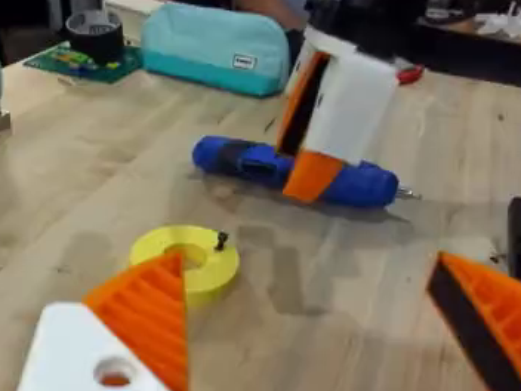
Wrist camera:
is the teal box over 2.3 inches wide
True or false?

True

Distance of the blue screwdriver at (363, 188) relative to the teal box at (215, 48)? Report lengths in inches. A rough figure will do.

~14 inches

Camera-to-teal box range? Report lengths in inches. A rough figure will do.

~30 inches

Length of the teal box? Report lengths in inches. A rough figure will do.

~9 inches

